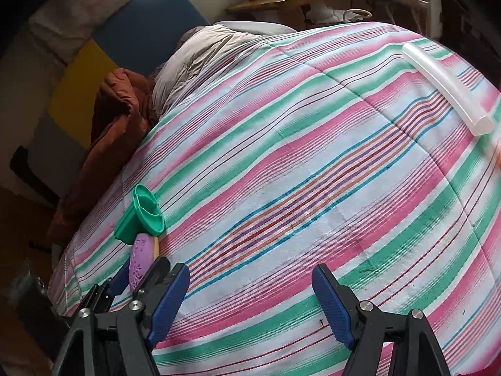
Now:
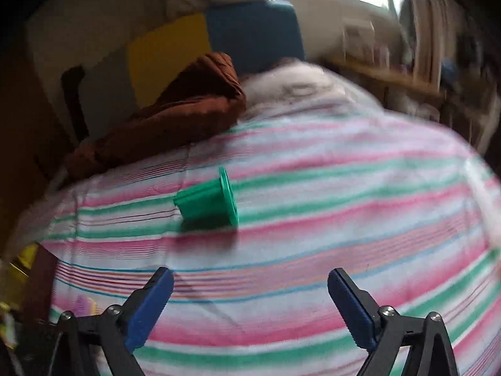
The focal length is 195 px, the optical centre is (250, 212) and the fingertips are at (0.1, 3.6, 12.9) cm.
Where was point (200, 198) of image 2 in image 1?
[128, 223]
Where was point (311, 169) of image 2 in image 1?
[215, 139]
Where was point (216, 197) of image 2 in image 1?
[136, 218]
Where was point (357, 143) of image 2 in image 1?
[258, 84]
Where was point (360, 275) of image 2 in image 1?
[282, 241]
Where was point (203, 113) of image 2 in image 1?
[112, 142]
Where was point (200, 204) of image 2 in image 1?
[130, 228]
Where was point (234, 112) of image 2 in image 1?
[134, 125]
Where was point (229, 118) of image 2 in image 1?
[133, 132]
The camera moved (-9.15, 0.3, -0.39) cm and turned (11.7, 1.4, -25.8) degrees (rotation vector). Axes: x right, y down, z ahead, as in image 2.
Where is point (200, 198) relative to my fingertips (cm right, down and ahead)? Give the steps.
Match in image 1: (128, 223)
Lens distortion: too large to triangulate
Estimated depth ≈ 18.5 cm
Right of the camera = (x - centre x) * depth / focal length = (200 - 250) * 18.5 / 195 = -4.7 cm
Down from the camera = (y - centre y) * depth / focal length = (198 - 212) * 18.5 / 195 = -1.3 cm
Offset = (right, down, depth) - fingertips = (-4.7, -1.3, 18.5) - (0.1, 3.6, 12.9) = (-4.8, -4.9, 5.6) cm
Between the fingers? no
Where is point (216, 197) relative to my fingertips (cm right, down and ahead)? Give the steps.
Match in image 1: (136, 218)
Lens distortion: too large to triangulate
Estimated depth ≈ 18.2 cm
Right of the camera = (x - centre x) * depth / focal length = (216 - 250) * 18.2 / 195 = -3.2 cm
Down from the camera = (y - centre y) * depth / focal length = (197 - 212) * 18.2 / 195 = -1.4 cm
Offset = (right, down, depth) - fingertips = (-3.2, -1.4, 18.2) - (0.1, 3.6, 12.9) = (-3.3, -5.0, 5.3) cm
Between the fingers? no
